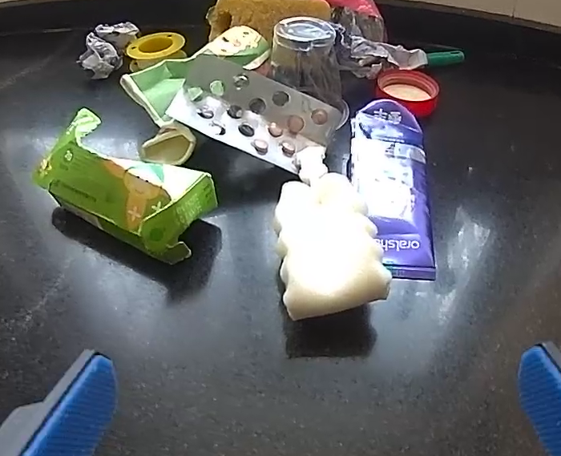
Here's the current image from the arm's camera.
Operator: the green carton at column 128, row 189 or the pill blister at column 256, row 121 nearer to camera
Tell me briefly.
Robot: The green carton is in front.
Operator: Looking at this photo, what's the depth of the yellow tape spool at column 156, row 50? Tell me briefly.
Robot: Estimated at 447 mm.
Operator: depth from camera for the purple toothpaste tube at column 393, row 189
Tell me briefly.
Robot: 298 mm, roughly.
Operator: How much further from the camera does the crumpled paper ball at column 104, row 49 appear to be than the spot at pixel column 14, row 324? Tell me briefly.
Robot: Around 165 mm deeper.
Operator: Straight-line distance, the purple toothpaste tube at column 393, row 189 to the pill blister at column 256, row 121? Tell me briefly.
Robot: Approximately 105 mm.
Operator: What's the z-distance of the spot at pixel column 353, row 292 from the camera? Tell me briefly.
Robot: 227 mm.
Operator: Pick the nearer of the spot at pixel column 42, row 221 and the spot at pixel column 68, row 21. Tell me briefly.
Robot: Closer: the spot at pixel column 42, row 221
